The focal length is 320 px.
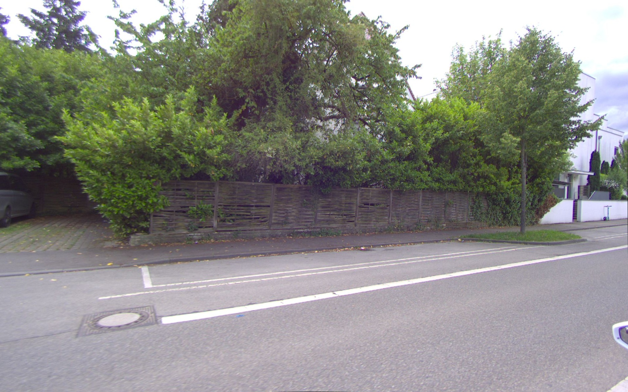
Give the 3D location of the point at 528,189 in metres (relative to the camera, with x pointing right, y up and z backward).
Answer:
(12.36, 0.51, -18.76)

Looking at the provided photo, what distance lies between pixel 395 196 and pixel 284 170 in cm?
534

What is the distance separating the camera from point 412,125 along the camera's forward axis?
43.7ft

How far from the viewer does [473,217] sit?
1673 centimetres

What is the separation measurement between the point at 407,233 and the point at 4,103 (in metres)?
16.5

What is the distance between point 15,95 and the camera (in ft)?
41.8

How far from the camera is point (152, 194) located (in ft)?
29.2

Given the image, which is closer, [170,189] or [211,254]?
[211,254]

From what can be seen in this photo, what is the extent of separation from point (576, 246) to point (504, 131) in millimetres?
4558

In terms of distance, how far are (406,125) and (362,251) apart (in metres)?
6.24

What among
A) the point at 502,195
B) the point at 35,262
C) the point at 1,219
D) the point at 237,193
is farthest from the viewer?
the point at 502,195

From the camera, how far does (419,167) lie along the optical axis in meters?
14.2

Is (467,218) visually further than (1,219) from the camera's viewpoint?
Yes

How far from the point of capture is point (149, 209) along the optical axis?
29.3 feet

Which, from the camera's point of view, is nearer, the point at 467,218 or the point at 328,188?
the point at 328,188

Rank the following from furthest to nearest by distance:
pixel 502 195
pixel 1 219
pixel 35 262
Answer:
1. pixel 502 195
2. pixel 1 219
3. pixel 35 262

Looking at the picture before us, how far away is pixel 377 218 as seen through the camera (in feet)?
43.4

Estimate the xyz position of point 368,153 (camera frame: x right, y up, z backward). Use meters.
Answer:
(2.03, 1.71, -12.64)

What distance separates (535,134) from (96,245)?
1567 cm

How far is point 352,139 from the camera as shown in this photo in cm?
1071

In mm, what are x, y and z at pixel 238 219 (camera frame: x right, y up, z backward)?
(-2474, -647, -10286)

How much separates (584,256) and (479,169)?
20.3 ft

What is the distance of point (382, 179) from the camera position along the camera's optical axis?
1279 centimetres
